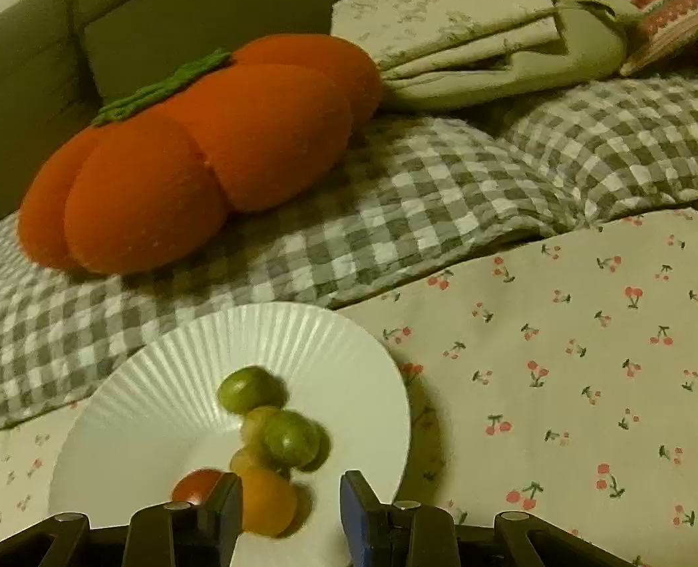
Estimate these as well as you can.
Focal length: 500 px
> Quick sanity check: the point at column 181, row 462 more than 59 centimeters out from the camera? Answer yes or no.
No
> What's the depth of the point at column 101, row 66 in this frame?
~73.2 centimeters
> How much is the distance from the point at column 136, row 470 to the point at column 181, row 462?
~2.8 centimeters
> Guess how far the point at column 156, row 141 is from the lens.
~32.4 centimeters
> At what distance from the camera does the point at column 136, row 470 appear?
~25.7 centimeters
